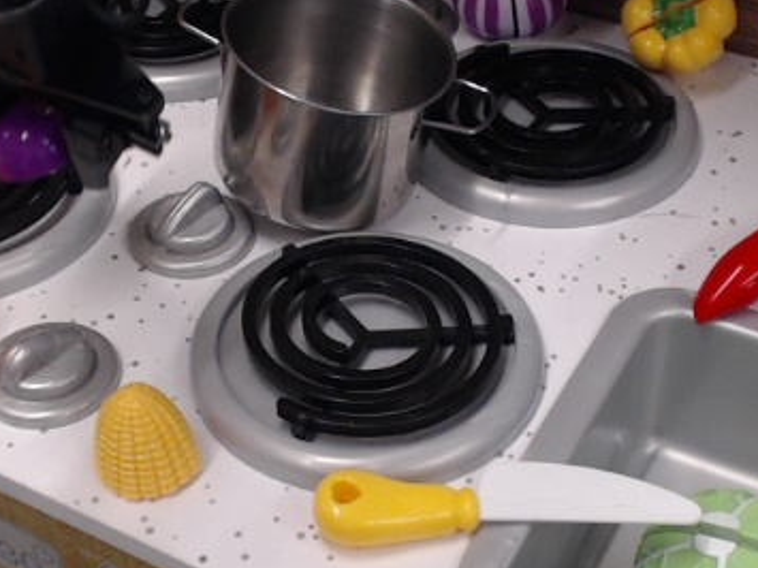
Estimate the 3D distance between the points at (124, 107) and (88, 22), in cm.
3.5
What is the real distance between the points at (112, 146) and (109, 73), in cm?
3.1
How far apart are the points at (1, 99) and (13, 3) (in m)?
0.106
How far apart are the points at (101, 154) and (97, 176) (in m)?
0.020
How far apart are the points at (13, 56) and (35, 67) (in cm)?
0.8
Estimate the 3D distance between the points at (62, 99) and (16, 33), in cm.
4.5
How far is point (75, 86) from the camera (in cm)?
42.8
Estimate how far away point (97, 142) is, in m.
0.442
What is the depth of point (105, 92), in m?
0.428
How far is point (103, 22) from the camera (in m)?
0.437
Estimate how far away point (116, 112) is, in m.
0.442
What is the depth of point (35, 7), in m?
0.389
